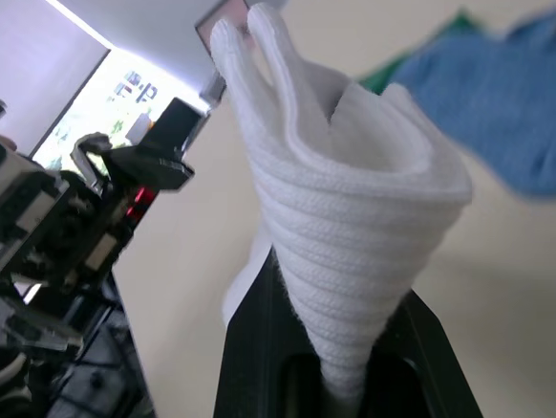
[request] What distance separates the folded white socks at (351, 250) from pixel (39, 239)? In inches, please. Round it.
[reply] approximately 8 inches
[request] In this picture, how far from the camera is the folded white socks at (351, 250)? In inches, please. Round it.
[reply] approximately 2 inches
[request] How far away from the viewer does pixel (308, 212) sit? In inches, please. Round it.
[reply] approximately 2 inches
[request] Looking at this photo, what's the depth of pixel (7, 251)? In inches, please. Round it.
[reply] approximately 7 inches
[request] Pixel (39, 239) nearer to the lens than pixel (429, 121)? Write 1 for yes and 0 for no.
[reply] 0
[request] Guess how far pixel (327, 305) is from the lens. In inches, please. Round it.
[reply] approximately 2 inches
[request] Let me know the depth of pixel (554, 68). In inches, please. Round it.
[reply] approximately 9 inches
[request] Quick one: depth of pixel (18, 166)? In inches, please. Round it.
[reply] approximately 8 inches
